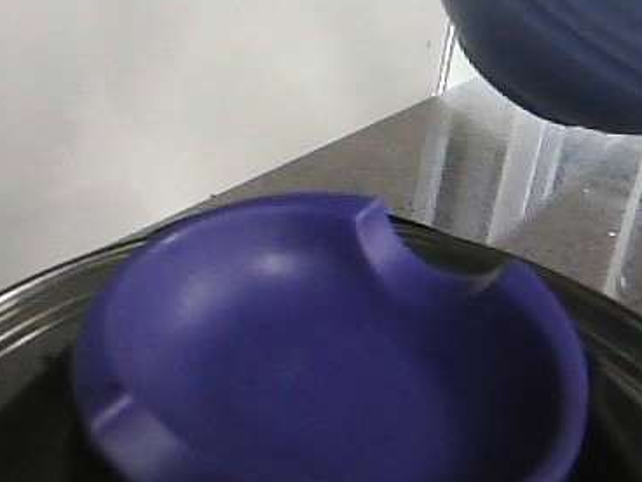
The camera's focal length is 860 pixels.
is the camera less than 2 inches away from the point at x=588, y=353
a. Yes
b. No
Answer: b
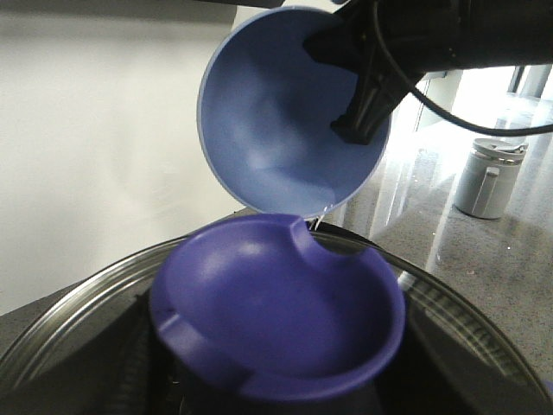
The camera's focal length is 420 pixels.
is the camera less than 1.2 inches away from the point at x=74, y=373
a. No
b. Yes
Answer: a
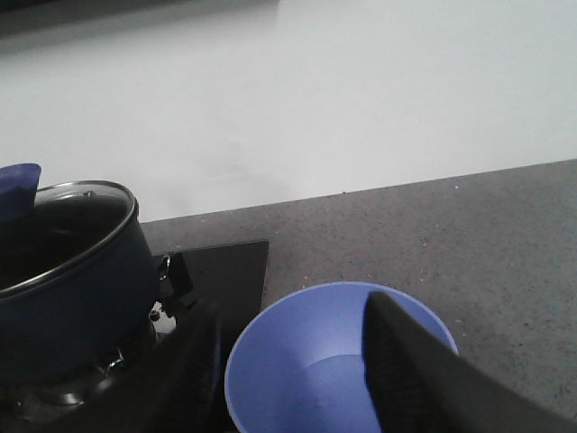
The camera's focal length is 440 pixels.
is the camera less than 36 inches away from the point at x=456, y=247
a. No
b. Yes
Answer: b
